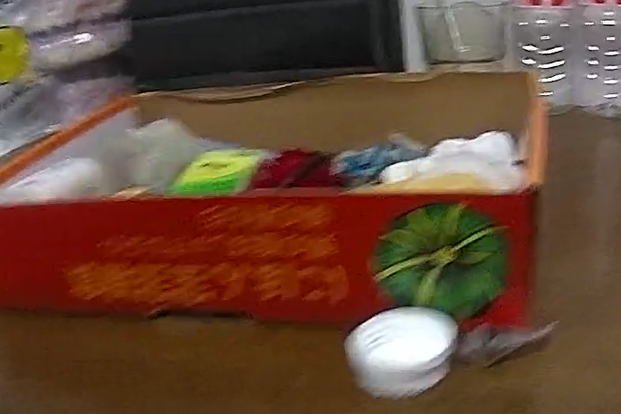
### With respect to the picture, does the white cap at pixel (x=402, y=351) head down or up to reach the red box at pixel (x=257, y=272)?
up

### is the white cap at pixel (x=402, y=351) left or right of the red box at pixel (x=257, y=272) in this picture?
right

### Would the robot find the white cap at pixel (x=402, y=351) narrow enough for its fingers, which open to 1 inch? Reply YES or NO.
NO

